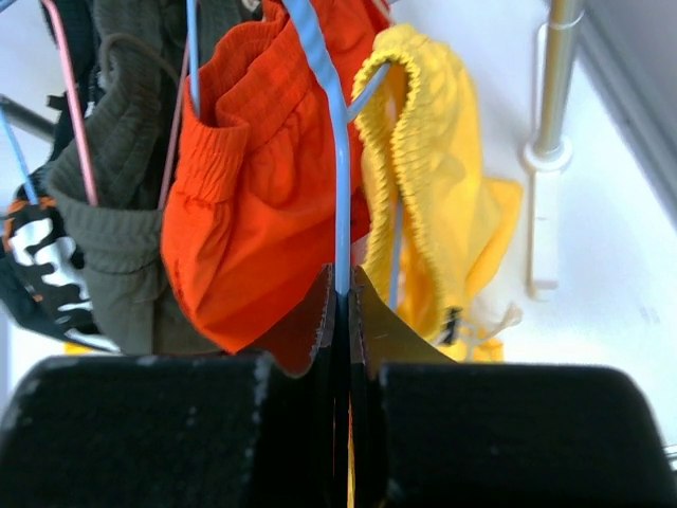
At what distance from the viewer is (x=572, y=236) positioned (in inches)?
19.78

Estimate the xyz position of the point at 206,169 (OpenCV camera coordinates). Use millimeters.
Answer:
(-80, -50, 241)

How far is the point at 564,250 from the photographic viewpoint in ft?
1.653

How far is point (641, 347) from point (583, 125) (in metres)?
0.281

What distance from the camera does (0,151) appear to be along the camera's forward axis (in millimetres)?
745

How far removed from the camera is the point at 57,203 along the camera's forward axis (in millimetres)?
258

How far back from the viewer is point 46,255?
0.286m

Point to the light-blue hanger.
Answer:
(341, 159)

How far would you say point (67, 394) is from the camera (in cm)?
3.7

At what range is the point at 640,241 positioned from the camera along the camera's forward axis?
480mm

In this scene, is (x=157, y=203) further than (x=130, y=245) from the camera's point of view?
Yes

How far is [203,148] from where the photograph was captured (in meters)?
0.235

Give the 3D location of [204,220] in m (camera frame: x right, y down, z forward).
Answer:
(-0.085, -0.022, 0.252)

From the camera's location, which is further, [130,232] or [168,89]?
[168,89]

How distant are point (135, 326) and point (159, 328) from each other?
19 mm

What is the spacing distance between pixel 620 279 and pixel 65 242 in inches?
21.81

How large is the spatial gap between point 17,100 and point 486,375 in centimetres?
85.3

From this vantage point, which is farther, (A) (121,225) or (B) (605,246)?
(B) (605,246)
